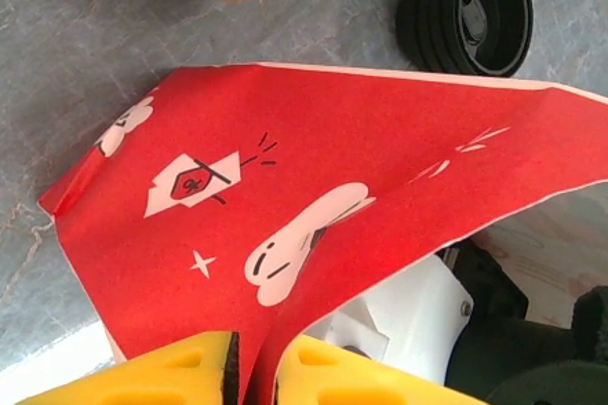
(1) How far should I advance the hand so its fingertips are level with the red paper bag seen at (255, 193)?
(a) 5.8 cm (b) 19.4 cm (c) 35.3 cm (d) 10.6 cm
Solution: a
(2) The red paper bag seen at (255, 193) sideways from the fingers: how far?
Solution: Right: 0.2 cm
